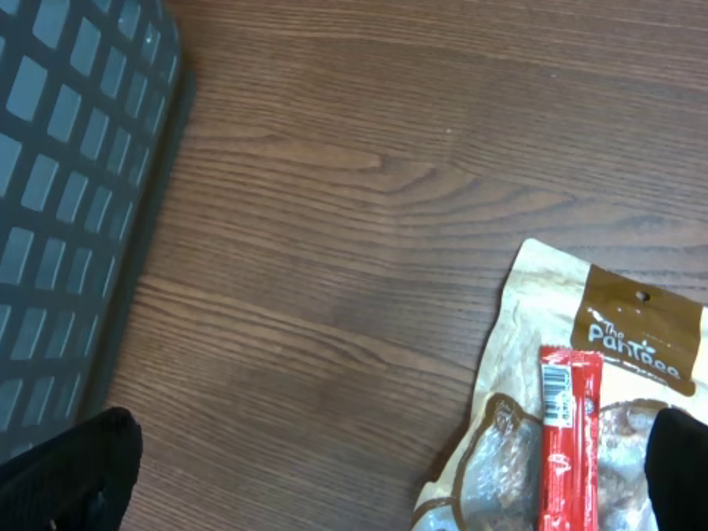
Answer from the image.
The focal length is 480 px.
What side-to-side motion aligns the claw with the pale snack bag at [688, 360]?
A. 17 centimetres to the left
B. 17 centimetres to the right
B. 17 centimetres to the right
If I wanted my jaws lined up with the long red stick packet at [570, 366], how far would I slide sideways?
A. 10 centimetres to the left
B. 10 centimetres to the right
B. 10 centimetres to the right
How far is it, along the gripper's heading, from the fingertips to the long red stick packet at [570, 366]?
A. 122 centimetres
B. 14 centimetres
C. 29 centimetres
D. 60 centimetres
B. 14 centimetres
How far ahead, along the approach direction, is the pale snack bag from the gripper fingers?
A. 28 centimetres
B. 15 centimetres
B. 15 centimetres
